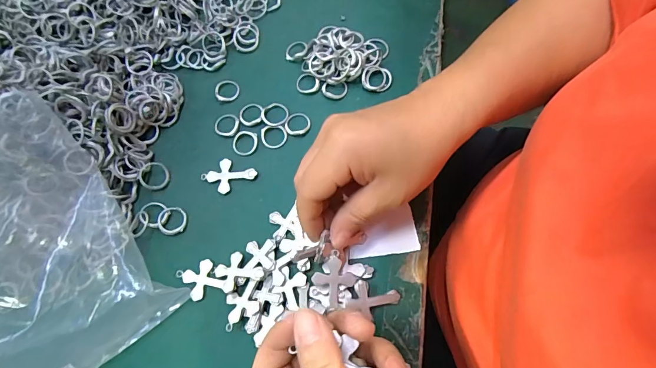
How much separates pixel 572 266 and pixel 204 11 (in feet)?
1.17

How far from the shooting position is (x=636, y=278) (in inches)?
6.47

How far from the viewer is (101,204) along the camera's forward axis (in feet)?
0.92

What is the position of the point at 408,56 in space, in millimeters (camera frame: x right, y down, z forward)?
(71, -113, 333)

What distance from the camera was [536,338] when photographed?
182mm

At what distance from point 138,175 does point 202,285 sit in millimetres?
104

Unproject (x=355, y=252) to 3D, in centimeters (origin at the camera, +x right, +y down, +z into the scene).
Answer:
(2.1, 5.0, 27.8)

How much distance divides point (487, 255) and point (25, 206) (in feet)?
1.08

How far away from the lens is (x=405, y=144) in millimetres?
220

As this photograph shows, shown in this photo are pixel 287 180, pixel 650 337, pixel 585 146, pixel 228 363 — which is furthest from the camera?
pixel 287 180

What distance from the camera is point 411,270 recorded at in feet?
0.89

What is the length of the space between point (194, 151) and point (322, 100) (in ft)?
0.38

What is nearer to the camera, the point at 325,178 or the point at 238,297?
the point at 325,178

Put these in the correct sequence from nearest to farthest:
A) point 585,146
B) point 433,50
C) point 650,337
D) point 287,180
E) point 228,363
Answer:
point 650,337
point 585,146
point 228,363
point 287,180
point 433,50

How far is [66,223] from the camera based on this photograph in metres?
0.28

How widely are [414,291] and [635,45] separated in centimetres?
18.8

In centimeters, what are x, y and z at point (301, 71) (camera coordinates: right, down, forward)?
(-2.3, -9.9, 33.2)

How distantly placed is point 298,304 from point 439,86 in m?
0.17

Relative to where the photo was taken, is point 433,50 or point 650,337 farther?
point 433,50

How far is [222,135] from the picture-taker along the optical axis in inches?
12.50

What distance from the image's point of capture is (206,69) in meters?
0.34

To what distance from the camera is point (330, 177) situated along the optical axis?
221 mm

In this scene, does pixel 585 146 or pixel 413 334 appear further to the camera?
pixel 413 334
